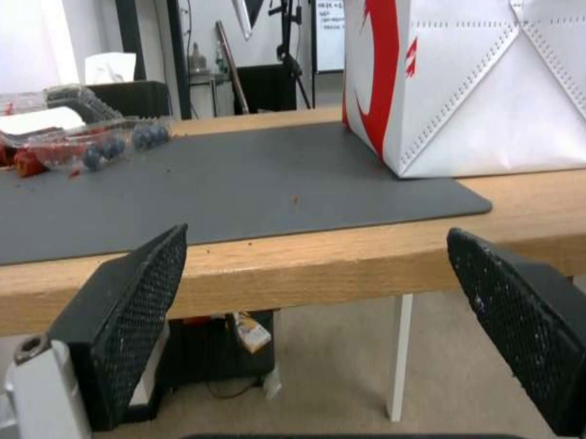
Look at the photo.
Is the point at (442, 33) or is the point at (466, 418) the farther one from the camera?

The point at (466, 418).

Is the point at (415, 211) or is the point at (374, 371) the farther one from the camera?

The point at (374, 371).

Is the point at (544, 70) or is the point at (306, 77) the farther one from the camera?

The point at (306, 77).

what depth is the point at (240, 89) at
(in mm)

Around 2543 mm.

